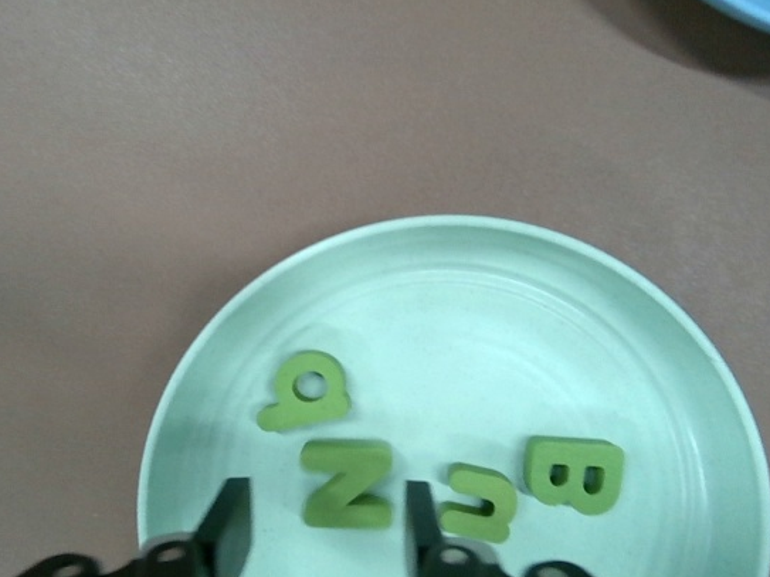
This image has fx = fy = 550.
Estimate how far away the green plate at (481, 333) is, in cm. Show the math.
Actual size ≈ 18.5 cm
Opposite edges: (149, 433), (757, 433)
Apparent size = 757 − 149 = 608 px
Distance = focal length × actual size / apparent size = 550 × 18.5 / 608 = 16.7 cm
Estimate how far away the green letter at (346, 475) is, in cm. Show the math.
Actual size ≈ 3.0 cm
Opposite edges: (346, 440), (346, 526)
Apparent size = 526 − 440 = 86 px
Distance = focal length × actual size / apparent size = 550 × 3.0 / 86 = 19.2 cm
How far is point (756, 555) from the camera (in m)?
0.166
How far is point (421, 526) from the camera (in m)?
0.132
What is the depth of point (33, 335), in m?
0.202
